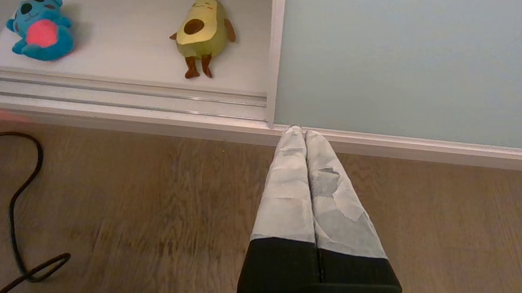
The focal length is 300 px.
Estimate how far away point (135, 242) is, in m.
0.681
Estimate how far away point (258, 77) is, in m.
0.789
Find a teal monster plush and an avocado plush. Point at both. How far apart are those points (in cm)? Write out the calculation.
Teal monster plush: pixel (40, 29), depth ≈ 71.8 cm
Avocado plush: pixel (202, 29), depth ≈ 72.7 cm
Difference in the image plane ≈ 39.2 cm
Depth difference = 72.7 - 71.8 = 0.9 cm
Straight-line distance = √(difference in the image plane² + depth difference²) = √(39.2² + 0.9²) = 39.2 cm
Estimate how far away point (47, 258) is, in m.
0.652
